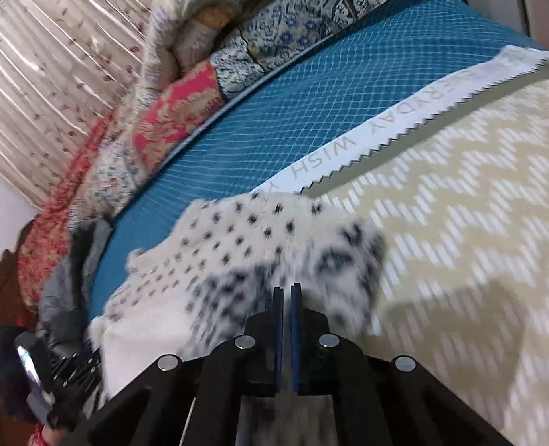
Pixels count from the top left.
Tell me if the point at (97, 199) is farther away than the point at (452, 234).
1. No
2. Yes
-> 2
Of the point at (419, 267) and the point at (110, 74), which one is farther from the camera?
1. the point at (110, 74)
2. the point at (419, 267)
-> 1
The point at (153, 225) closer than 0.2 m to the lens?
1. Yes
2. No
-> 2
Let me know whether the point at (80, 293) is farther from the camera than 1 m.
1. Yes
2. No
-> 2
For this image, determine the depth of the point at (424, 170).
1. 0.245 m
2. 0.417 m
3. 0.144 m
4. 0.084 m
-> 3
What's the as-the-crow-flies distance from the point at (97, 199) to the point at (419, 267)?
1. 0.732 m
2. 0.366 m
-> 1
